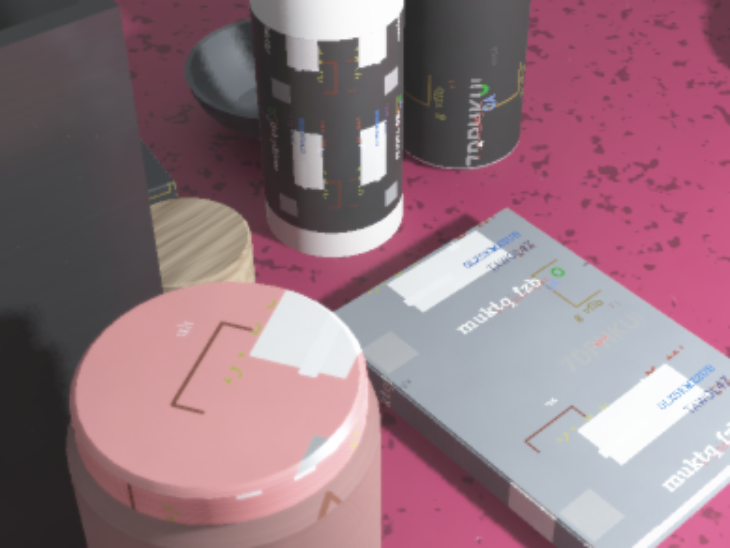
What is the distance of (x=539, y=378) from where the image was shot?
0.57 meters

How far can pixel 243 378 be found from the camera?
0.39 metres

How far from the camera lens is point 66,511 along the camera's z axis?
51.0 cm

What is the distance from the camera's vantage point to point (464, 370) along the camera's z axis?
572 millimetres

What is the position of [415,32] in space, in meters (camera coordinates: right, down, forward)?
(0.024, -0.115, 0.647)

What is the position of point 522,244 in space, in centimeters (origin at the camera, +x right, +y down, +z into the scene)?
(7.3, -1.4, 63.0)

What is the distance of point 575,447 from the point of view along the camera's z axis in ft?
1.77

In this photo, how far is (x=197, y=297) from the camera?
0.41 metres

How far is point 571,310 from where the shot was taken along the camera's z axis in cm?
59.7

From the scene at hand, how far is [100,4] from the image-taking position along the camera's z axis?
0.40 m

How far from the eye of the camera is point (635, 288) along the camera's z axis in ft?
2.07
